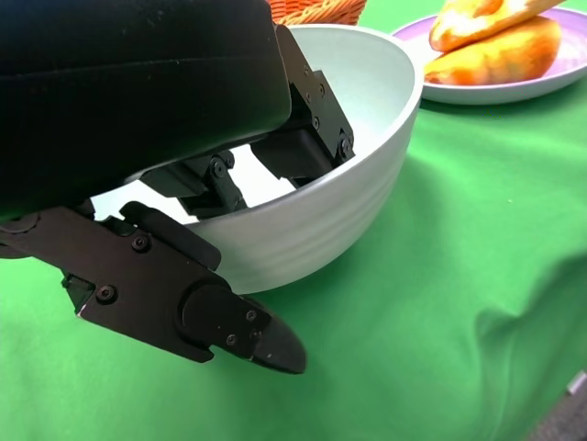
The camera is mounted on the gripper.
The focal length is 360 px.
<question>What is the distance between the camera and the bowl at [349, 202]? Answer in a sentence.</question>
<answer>The depth at the bowl at [349, 202] is 0.146 metres.</answer>
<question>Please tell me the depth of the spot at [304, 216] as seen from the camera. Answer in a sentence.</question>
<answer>By my estimate, the spot at [304, 216] is 0.139 metres from the camera.</answer>
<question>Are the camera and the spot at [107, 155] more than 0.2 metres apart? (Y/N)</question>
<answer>N</answer>
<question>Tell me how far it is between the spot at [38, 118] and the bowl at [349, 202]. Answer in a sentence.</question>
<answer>The spot at [38, 118] and the bowl at [349, 202] are 0.107 metres apart.</answer>
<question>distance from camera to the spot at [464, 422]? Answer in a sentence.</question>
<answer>From the viewpoint of this photo, the spot at [464, 422] is 0.149 metres away.</answer>
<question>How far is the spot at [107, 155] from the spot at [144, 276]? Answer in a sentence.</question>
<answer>Measured in 3D, the distance from the spot at [107, 155] to the spot at [144, 276] is 0.041 metres.</answer>
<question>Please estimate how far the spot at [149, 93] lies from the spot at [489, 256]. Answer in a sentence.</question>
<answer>A straight line from the spot at [149, 93] to the spot at [489, 256] would be 0.191 metres long.</answer>
